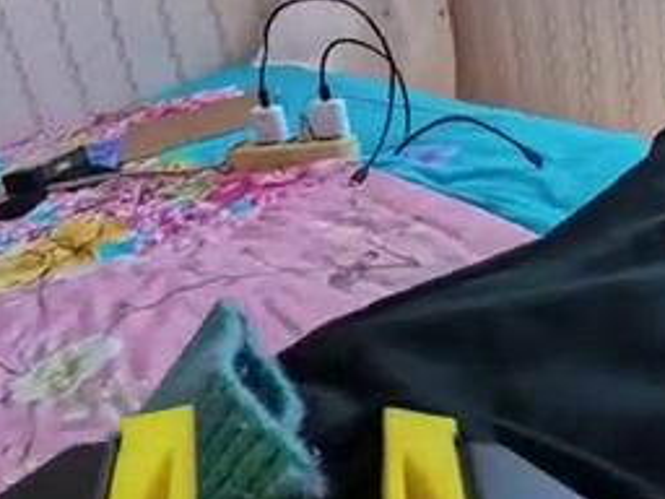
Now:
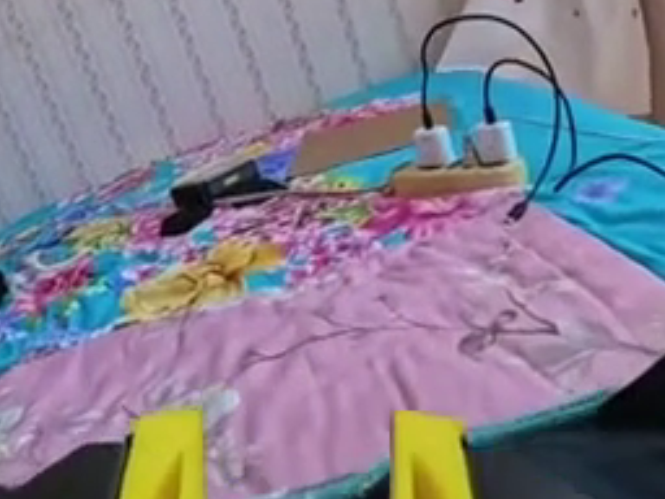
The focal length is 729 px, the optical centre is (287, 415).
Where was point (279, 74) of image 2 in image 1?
[97, 69]
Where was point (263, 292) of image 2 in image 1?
[117, 259]
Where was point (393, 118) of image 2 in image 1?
[219, 106]
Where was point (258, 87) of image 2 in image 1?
[77, 82]
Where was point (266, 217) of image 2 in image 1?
[105, 196]
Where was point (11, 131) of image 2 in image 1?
out of view
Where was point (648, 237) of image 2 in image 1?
[484, 189]
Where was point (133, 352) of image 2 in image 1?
out of view
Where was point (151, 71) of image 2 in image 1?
out of view
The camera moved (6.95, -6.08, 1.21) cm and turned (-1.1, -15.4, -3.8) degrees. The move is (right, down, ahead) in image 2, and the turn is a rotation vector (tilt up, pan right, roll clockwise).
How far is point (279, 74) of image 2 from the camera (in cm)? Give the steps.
Same point in image 1: (97, 69)
Lens distortion: too large to triangulate
Estimated depth ≈ 175.8 cm
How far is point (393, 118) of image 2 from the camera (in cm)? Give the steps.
Same point in image 1: (219, 106)
Lens distortion: too large to triangulate
Estimated depth ≈ 138.3 cm
